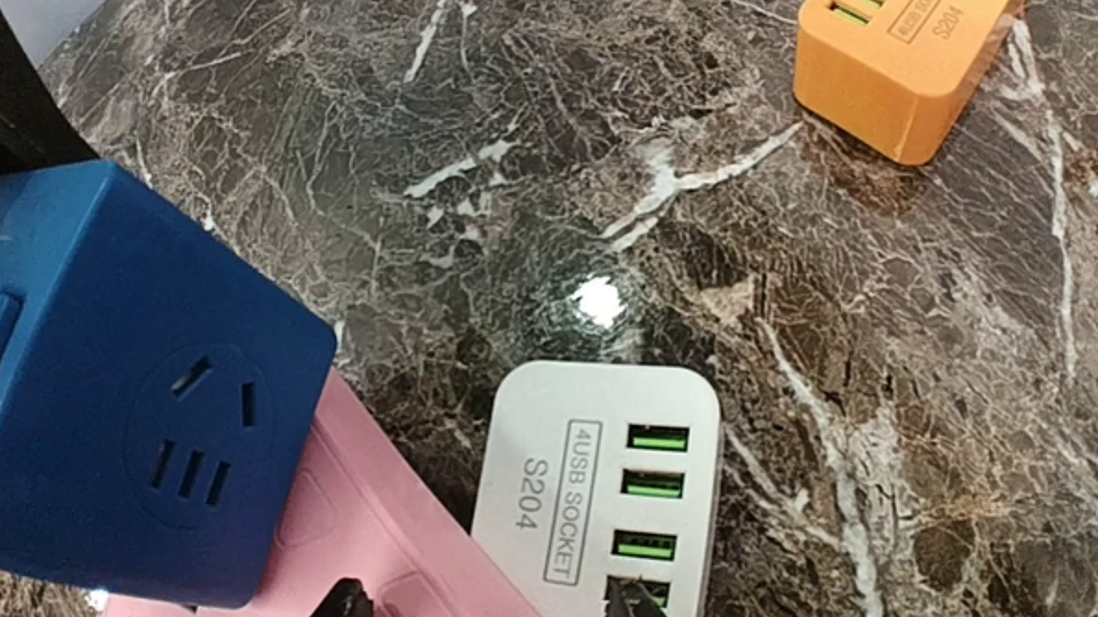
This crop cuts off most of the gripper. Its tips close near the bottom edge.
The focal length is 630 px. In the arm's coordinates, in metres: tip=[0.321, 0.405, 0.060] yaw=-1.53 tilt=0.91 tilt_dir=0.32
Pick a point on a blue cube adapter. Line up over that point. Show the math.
Blue cube adapter: at (119, 381)
Where the gripper would land: (491, 610)
Error right in the picture ≈ -0.037 m
Error up in the picture ≈ 0.029 m
Picture right, in the arm's axes = (cos(yaw), sin(yaw)) = (cos(-1.53), sin(-1.53)) = (0.041, -0.999)
Picture up, in the arm's axes = (-sin(yaw), cos(yaw)) = (0.999, 0.041)
Move = error right × picture right + error up × picture up = -0.037 × (0.041, -0.999) + 0.029 × (0.999, 0.041) = (0.027, 0.038) m
New position = tip + move = (0.321, 0.405) + (0.027, 0.038) = (0.348, 0.443) m
Length of the move = √(0.027² + 0.038²) = 0.047 m
Lined up to begin with (within 0.02 m)? 0.047 ≥ 0.02, so no
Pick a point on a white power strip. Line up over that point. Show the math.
White power strip: at (599, 490)
Where the gripper would land: (491, 610)
Error right in the picture ≈ 0.014 m
Error up in the picture ≈ 0.021 m
Picture right, in the arm's axes = (cos(yaw), sin(yaw)) = (cos(-1.53), sin(-1.53)) = (0.041, -0.999)
Picture up, in the arm's axes = (-sin(yaw), cos(yaw)) = (0.999, 0.041)
Move = error right × picture right + error up × picture up = 0.014 × (0.041, -0.999) + 0.021 × (0.999, 0.041) = (0.022, -0.013) m
New position = tip + move = (0.321, 0.405) + (0.022, -0.013) = (0.343, 0.392) m
Length of the move = √(0.022² + (-0.013)²) = 0.026 m
Lined up to begin with (within 0.02 m)? 0.026 ≥ 0.02, so no
